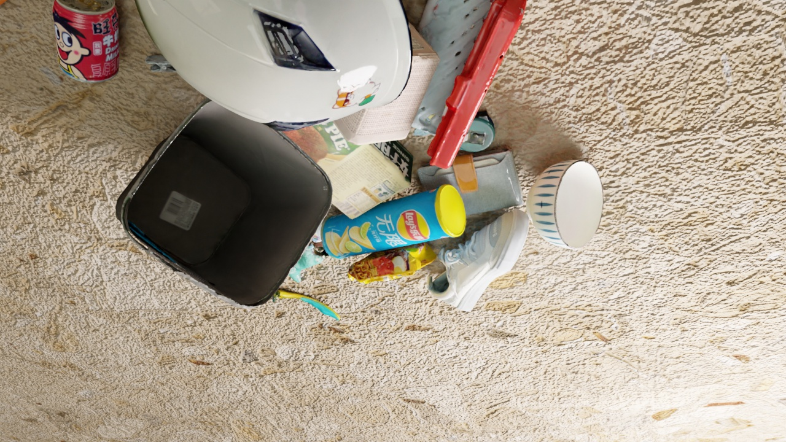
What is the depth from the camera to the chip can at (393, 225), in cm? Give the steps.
Opposite edges: (321, 236), (465, 208)
Real size across the line of sight ≈ 20.9 cm
Size in pixels = √((465 - 321)² + (236 - 208)²) = 147 px
Focal length ≈ 560 px
Distance = focal length × real size / size in pixels = 560 × 20.9 / 147 = 79.6 cm
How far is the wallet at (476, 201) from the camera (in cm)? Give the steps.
Opposite edges: (422, 189), (516, 170)
Real size across the line of sight ≈ 13.3 cm
Size in pixels = √((516 - 422)² + (189 - 170)²) = 96 px
Distance = focal length × real size / size in pixels = 560 × 13.3 / 96 = 77.6 cm
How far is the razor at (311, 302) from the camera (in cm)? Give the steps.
Opposite edges: (273, 296), (340, 316)
Real size across the line of sight ≈ 12.7 cm
Size in pixels = √((340 - 273)² + (316 - 296)²) = 70 px
Distance = focal length × real size / size in pixels = 560 × 12.7 / 70 = 101.6 cm
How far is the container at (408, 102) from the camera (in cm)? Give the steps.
Opposite edges: (430, 46), (355, 144)
Real size across the line of sight ≈ 13.7 cm
Size in pixels = √((430 - 355)² + (144 - 46)²) = 123 px
Distance = focal length × real size / size in pixels = 560 × 13.7 / 123 = 62.4 cm
